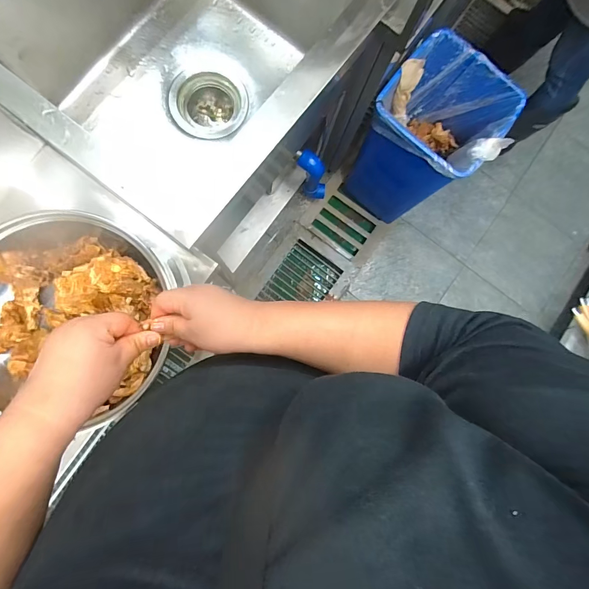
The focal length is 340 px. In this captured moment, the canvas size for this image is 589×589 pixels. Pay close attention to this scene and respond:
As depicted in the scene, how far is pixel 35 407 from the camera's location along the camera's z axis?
297 millimetres

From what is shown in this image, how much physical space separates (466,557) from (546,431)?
92 mm

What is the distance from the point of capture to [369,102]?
0.98 meters

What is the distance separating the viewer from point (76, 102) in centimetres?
78.2

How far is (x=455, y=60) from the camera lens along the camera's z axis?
3.387ft

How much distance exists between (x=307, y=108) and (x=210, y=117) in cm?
43.0

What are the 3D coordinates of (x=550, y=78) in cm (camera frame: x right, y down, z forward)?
(89.7, -75.7, 118.6)

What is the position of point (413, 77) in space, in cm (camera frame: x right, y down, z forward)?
(34.5, -63.1, 98.2)

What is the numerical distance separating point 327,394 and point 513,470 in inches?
4.46

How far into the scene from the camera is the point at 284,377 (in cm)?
34.4

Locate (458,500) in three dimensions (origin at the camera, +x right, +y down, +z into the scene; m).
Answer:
(0.076, 0.096, 0.157)

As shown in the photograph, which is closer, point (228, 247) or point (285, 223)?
point (228, 247)

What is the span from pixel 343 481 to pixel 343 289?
132.3 centimetres

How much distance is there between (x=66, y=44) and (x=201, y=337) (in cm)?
76.1

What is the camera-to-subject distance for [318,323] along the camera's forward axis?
363mm

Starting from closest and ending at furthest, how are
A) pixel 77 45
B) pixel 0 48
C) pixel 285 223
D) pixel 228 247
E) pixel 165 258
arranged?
pixel 165 258 → pixel 0 48 → pixel 77 45 → pixel 228 247 → pixel 285 223

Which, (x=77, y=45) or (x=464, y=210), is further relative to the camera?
(x=464, y=210)

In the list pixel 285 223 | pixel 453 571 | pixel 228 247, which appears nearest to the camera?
pixel 453 571

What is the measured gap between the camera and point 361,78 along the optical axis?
89.5 cm

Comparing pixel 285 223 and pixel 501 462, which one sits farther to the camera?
pixel 285 223

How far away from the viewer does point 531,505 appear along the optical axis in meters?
0.15

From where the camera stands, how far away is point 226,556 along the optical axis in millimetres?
183

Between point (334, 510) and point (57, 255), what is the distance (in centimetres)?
55.0
